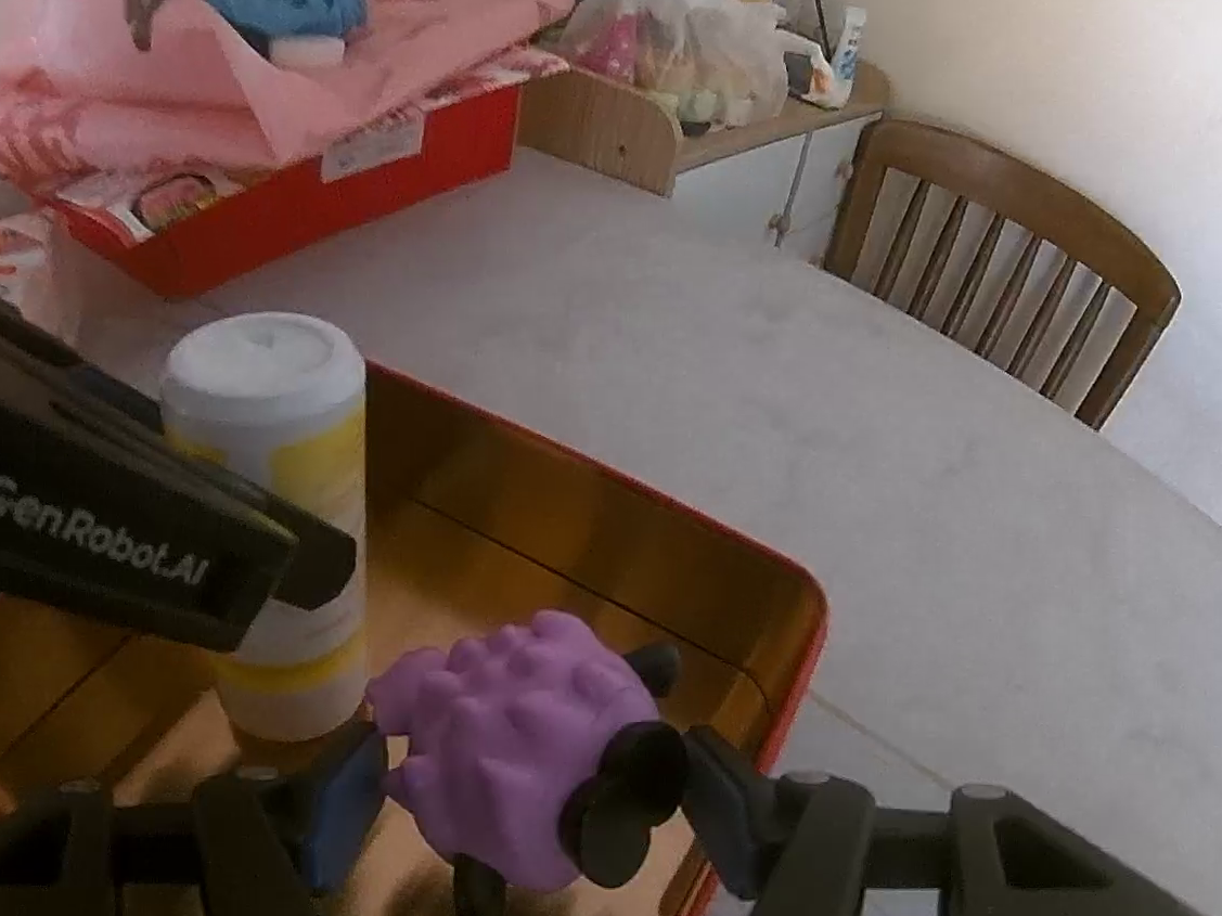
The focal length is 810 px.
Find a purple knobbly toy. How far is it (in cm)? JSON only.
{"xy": [539, 772], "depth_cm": 12.4}
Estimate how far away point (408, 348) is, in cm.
37.5
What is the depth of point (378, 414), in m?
0.27
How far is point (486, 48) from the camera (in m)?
0.36
